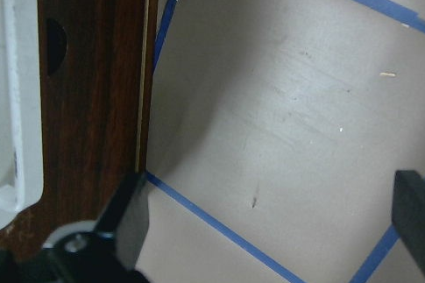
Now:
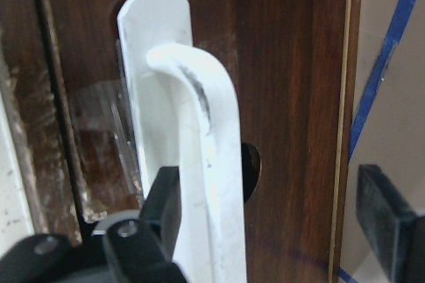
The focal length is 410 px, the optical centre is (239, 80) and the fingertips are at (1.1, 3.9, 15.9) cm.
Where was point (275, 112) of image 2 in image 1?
[82, 1]
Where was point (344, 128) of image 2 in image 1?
[148, 40]
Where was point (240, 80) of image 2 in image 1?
out of view
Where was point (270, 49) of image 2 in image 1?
out of view
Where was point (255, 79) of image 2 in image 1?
out of view
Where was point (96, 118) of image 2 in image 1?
out of view
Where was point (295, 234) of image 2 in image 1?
[101, 123]
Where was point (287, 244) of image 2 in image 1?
[93, 128]
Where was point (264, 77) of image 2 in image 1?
out of view
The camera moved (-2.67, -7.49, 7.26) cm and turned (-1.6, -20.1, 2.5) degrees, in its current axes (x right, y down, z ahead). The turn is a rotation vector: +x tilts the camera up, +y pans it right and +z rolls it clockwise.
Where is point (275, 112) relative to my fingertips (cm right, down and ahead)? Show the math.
Match in image 1: (82, 1)
Lens distortion: small
Without the rotation = (82, 1) rotated by (1.6, 20.1, -2.5) degrees = (229, -2)
Disparity in y = -2 - 112 = -114 px
Pixels from centre = -2 - 80 = -82 px
Depth = (focal length × move down - pixels from centre × move ahead) / disparity = (410 × (-7.49) - (-82) × 7.26) / (-114) = (-3070.9 - (-595.32)) / (-114) = -2475.58 / (-114) = 21.7 cm
Right of the camera = (x - centre x) × depth / focal length = (275 - 239) × 21.7 / 410 = 1.9 cm
Down from the camera = (y - centre y) × depth / focal length = (112 - 80) × 21.7 / 410 = 1.7 cm
Offset = (right, down, depth) - fingertips = (1.9, 1.7, 21.7) - (1.1, 3.9, 15.9) = (0.8, -2.2, 5.8) cm
Would the fingertips close on that exact spot? no
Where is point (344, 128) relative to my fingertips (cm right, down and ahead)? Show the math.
Match in image 1: (148, 40)
Lens distortion: small
Without the rotation = (148, 40) rotated by (1.6, 20.1, -2.5) degrees = (292, 30)
Disparity in y = 30 - 128 = -98 px
Pixels from centre = 30 - 80 = -50 px
Depth = (focal length × move down - pixels from centre × move ahead) / disparity = (410 × (-7.49) - (-50) × 7.26) / (-98) = (-3070.9 - (-363)) / (-98) = -2707.9 / (-98) = 27.6 cm
Right of the camera = (x - centre x) × depth / focal length = (344 - 239) × 27.6 / 410 = 7.1 cm
Down from the camera = (y - centre y) × depth / focal length = (128 - 80) × 27.6 / 410 = 3.2 cm
Offset = (right, down, depth) - fingertips = (7.1, 3.2, 27.6) - (1.1, 3.9, 15.9) = (6.0, -0.7, 11.7) cm
Would the fingertips close on that exact spot? no
